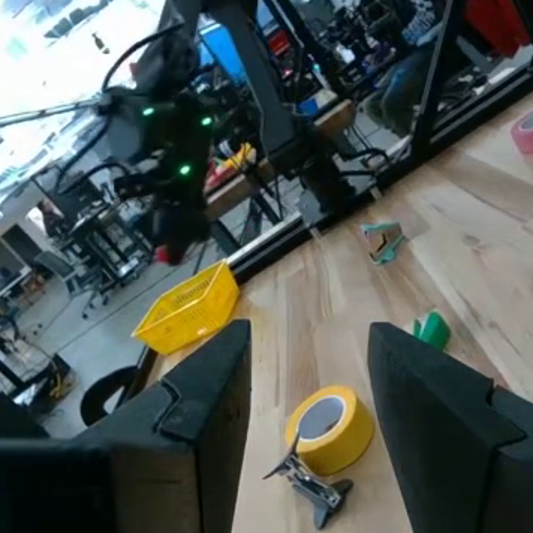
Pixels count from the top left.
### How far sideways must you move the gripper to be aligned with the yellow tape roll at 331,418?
31 millimeters to the right.

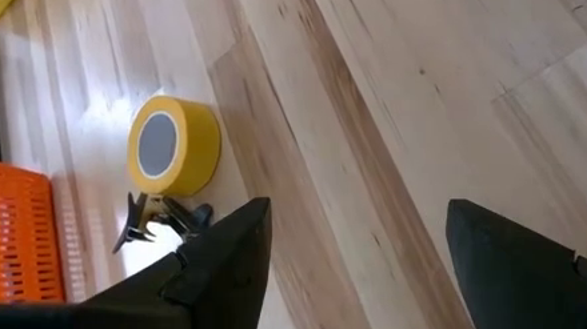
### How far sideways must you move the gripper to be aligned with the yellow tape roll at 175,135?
97 millimeters to the left.

